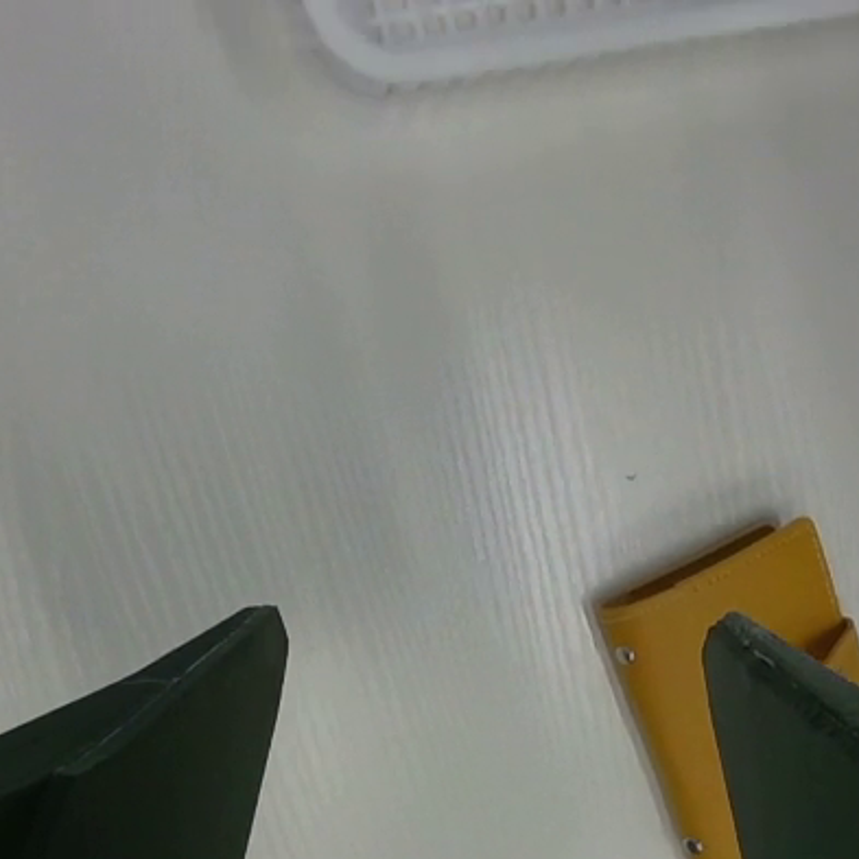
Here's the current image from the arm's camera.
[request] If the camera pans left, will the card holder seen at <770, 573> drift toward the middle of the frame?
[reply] no
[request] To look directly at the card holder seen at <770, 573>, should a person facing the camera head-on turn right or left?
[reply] left
